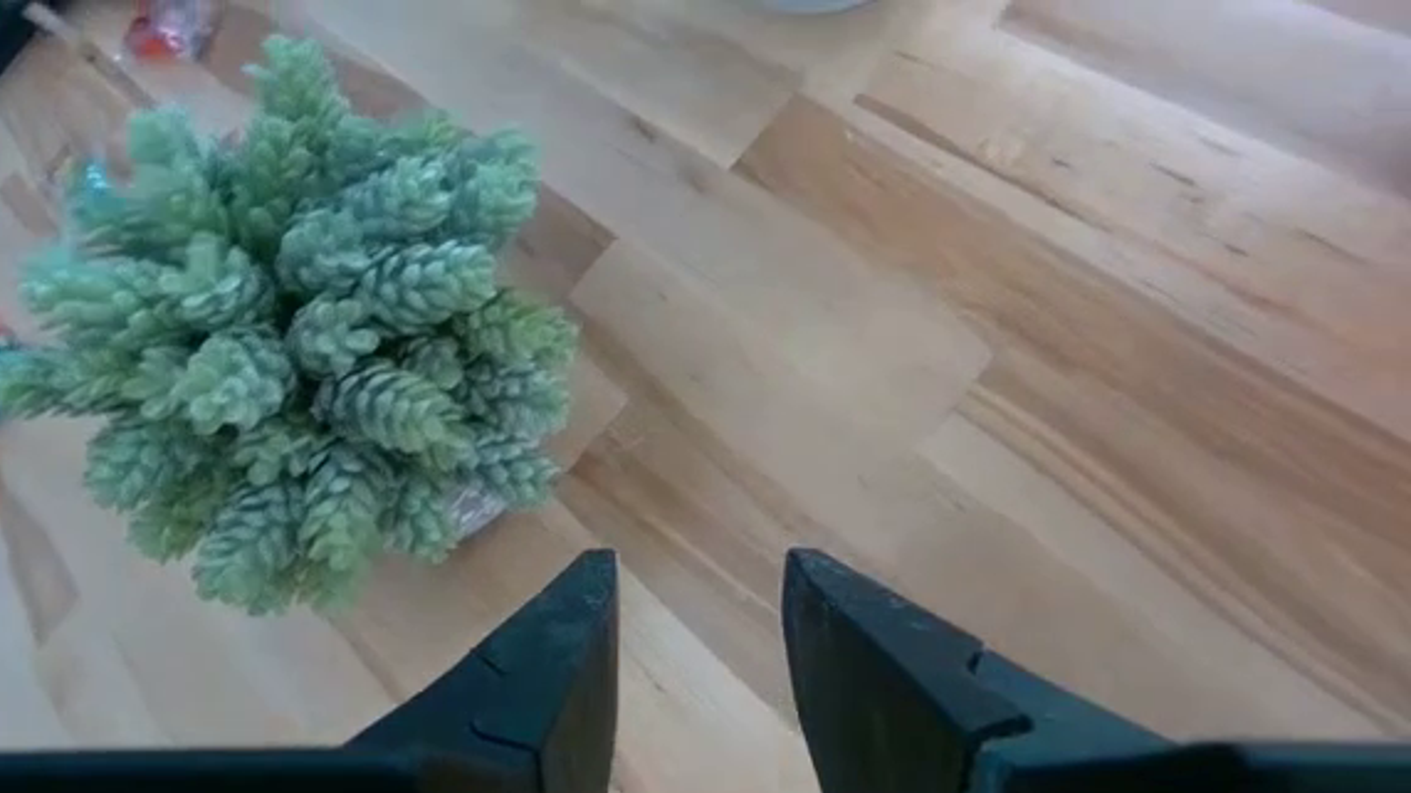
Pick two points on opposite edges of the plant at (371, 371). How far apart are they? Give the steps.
Physical span ≈ 12.6 cm
Opposite edges: (74, 238), (537, 445)
Span in the image = sqrt((537 - 74)^2 + (445 - 238)^2) = 507 px
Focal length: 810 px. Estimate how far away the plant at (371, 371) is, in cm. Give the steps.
Distance = focal length * physical span / span in the image = 810 * 12.6 / 507 = 20.1 cm
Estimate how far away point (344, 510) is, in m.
0.191
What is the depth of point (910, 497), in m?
0.243
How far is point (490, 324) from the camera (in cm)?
19.9
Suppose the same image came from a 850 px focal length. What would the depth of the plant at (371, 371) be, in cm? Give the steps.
Distance = focal length * physical span / span in the image = 850 * 12.6 / 507 = 21.1 cm
